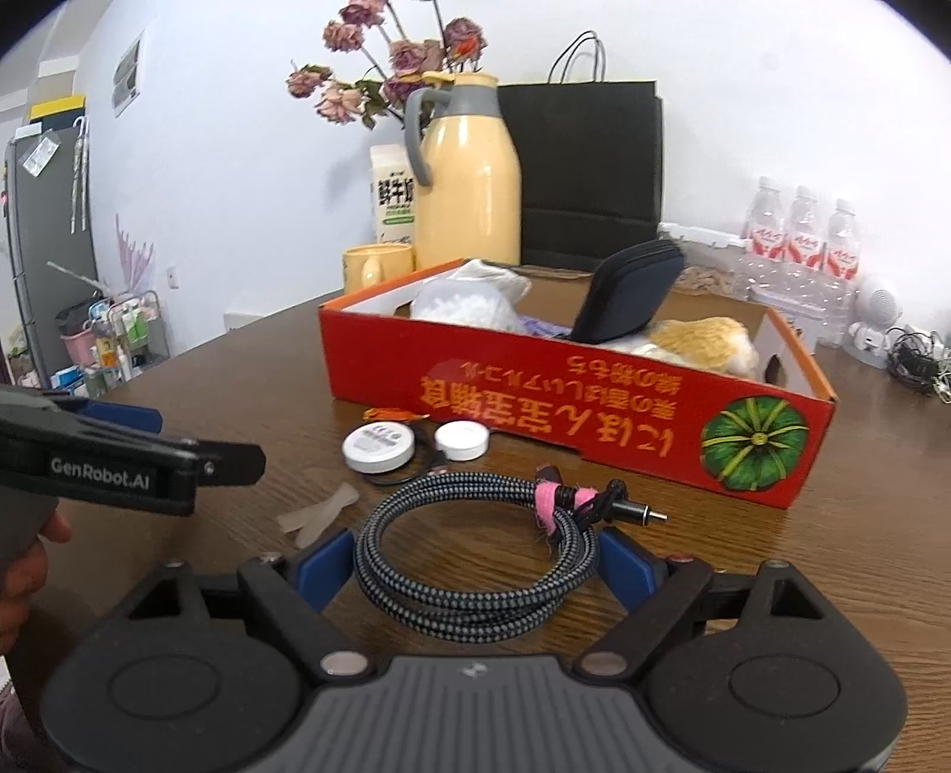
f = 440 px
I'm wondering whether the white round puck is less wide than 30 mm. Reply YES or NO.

NO

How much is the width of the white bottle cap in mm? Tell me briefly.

The white bottle cap is roughly 32 mm across.

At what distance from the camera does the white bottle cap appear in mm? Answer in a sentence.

In camera coordinates, the white bottle cap has a depth of 255 mm.

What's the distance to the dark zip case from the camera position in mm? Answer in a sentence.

The distance between the lens and the dark zip case is 250 mm.

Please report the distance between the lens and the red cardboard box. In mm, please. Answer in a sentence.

The red cardboard box has a depth from the camera of 239 mm.

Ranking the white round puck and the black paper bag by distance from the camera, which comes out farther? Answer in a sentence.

Of the white round puck and the black paper bag, the more remote from the camera is the black paper bag.

